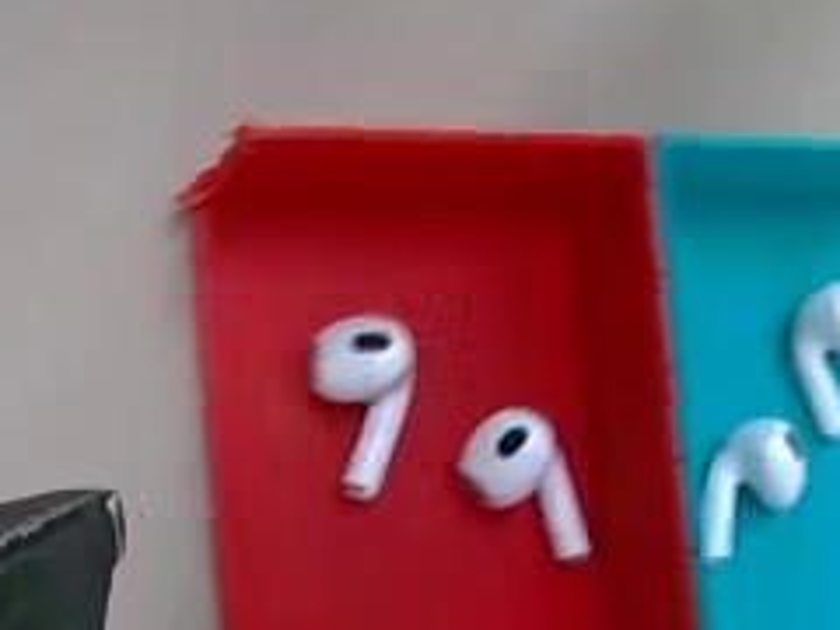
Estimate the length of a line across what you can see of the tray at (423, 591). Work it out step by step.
Real size ≈ 8.0 cm
Endpoints: (223, 608), (687, 569)
Apparent size = √((687 - 223)² + (608 - 569)²) = 466 px
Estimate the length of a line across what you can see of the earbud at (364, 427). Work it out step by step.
Real size ≈ 3.1 cm
Endpoints: (364, 316), (364, 498)
Apparent size = 498 - 316 = 182 px
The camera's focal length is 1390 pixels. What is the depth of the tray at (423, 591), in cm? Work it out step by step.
Depth = focal length × real size / apparent size = 1390 × 8.0 / 466 = 23.9 cm
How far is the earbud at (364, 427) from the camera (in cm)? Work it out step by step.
Depth = focal length × real size / apparent size = 1390 × 3.1 / 182 = 23.7 cm
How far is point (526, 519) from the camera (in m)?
0.26
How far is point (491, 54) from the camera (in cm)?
26.6
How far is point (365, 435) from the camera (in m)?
0.24
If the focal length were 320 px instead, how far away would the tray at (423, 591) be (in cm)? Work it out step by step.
Depth = focal length × real size / apparent size = 320 × 8.0 / 466 = 5.5 cm
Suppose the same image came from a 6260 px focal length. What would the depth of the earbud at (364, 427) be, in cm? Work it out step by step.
Depth = focal length × real size / apparent size = 6260 × 3.1 / 182 = 106.6 cm
